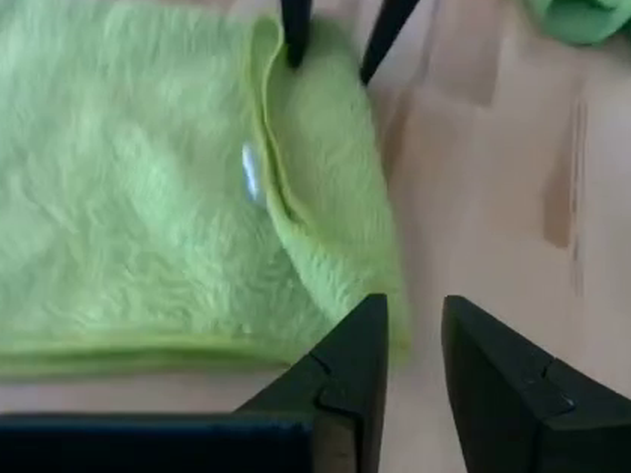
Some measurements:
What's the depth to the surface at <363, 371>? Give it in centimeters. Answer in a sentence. The surface at <363, 371> has a depth from the camera of 6.9 centimeters.
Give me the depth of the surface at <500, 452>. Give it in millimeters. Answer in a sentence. The distance from the camera to the surface at <500, 452> is 68 millimeters.
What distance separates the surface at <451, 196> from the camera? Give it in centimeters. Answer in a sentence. The camera is separated from the surface at <451, 196> by 19.2 centimeters.
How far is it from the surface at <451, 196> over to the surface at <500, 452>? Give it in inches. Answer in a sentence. The distance of the surface at <451, 196> from the surface at <500, 452> is about 5.3 inches.
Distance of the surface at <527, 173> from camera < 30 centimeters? Yep
